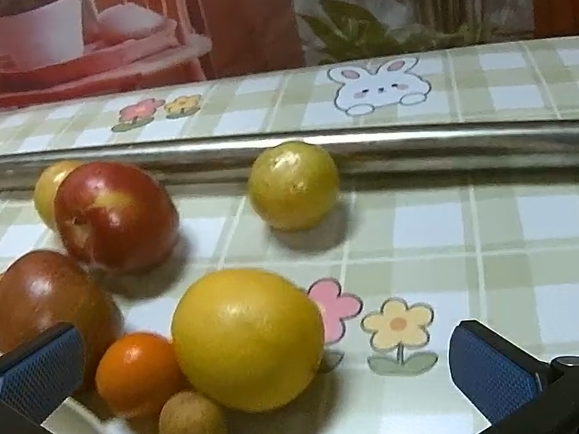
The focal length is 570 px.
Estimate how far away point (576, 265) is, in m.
0.246
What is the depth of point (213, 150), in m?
0.353
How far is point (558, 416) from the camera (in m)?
0.070
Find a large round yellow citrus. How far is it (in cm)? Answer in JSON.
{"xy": [245, 328], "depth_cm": 20.7}
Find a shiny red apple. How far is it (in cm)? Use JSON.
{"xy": [115, 216], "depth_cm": 28.4}
